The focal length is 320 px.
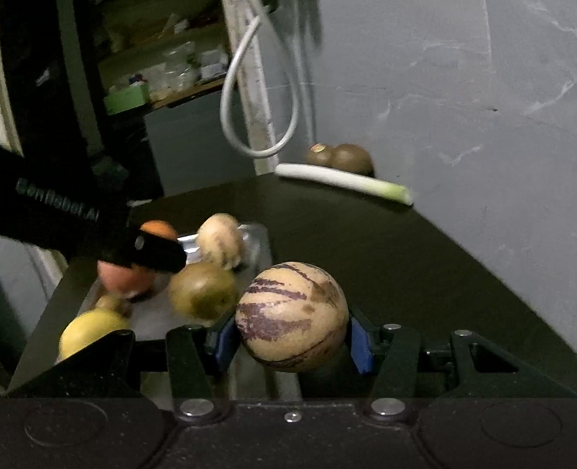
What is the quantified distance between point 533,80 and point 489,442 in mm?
234

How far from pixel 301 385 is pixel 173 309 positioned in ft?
0.499

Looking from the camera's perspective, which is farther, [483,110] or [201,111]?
[201,111]

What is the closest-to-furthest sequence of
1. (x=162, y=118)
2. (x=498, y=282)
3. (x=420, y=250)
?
(x=498, y=282)
(x=420, y=250)
(x=162, y=118)

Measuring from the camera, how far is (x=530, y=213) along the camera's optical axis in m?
0.204

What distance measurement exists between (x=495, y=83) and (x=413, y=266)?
0.598 ft

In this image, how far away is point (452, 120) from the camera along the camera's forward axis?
0.272 metres

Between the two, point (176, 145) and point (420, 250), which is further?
point (176, 145)

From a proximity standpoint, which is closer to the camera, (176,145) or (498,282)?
(498,282)

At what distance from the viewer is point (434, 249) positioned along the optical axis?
30.8 centimetres

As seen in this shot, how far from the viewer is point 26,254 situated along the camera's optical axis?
0.769 m

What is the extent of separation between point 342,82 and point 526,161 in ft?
1.273

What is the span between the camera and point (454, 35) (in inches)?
8.77

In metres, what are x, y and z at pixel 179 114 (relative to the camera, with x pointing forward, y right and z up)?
(1.068, -0.391, 0.430)

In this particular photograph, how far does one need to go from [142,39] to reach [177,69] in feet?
1.030

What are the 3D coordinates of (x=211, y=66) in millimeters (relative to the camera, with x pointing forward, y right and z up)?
(1742, -469, 1008)

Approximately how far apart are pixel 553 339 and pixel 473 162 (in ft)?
0.562

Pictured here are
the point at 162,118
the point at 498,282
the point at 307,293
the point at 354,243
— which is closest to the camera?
the point at 307,293

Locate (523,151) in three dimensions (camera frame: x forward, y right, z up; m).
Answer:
(0.195, 0.178, 0.064)

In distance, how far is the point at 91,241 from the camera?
0.097 m

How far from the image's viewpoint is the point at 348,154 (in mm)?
481

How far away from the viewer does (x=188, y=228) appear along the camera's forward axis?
44.3 centimetres

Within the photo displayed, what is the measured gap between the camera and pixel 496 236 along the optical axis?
25.1cm
